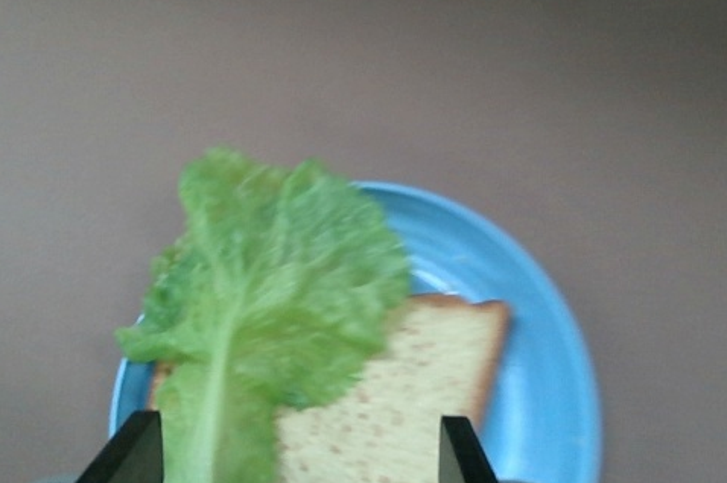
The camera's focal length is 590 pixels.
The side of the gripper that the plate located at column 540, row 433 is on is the right.
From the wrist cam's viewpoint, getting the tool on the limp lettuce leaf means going up.
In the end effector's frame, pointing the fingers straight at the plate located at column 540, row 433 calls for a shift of 9.1 cm right and 3.3 cm down.
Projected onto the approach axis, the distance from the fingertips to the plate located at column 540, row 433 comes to 6.7 cm.
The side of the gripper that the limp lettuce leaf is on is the left.
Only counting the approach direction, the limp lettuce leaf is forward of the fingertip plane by 7.7 cm.
